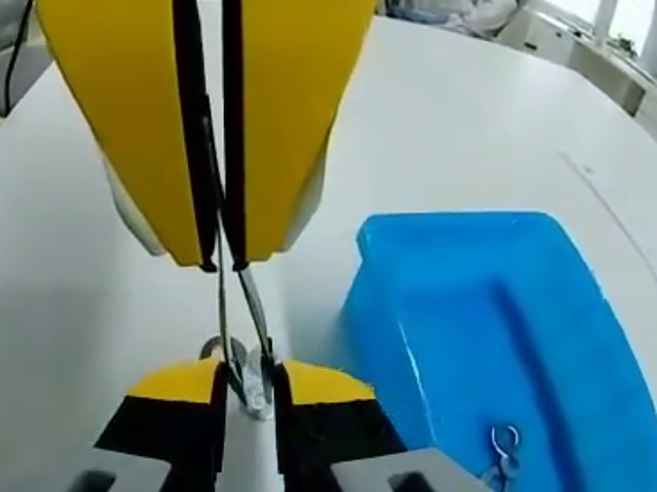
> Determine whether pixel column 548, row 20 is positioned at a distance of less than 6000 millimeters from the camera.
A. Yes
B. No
A.
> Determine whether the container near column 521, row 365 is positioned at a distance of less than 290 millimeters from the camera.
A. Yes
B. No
A.
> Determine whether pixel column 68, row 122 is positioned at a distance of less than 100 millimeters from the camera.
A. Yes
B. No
B.
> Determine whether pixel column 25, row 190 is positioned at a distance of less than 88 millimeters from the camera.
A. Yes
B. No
B.
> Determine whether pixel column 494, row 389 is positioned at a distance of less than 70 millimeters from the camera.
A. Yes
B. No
B.
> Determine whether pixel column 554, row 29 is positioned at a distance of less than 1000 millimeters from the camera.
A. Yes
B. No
B.
